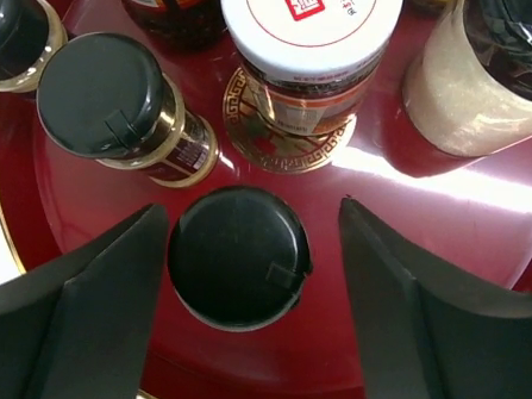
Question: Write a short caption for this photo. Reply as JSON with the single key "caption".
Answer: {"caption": "Jars and bottles on a glossy red tray, seen from above between two dark gripper fingers"}

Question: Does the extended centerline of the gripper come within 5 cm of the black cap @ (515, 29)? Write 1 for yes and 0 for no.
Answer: 0

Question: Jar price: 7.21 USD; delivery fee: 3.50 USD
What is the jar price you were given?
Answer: 7.21 USD

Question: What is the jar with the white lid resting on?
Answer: The red tray

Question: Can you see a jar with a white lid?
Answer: Yes, there is a jar with a white lid near the top of the view.

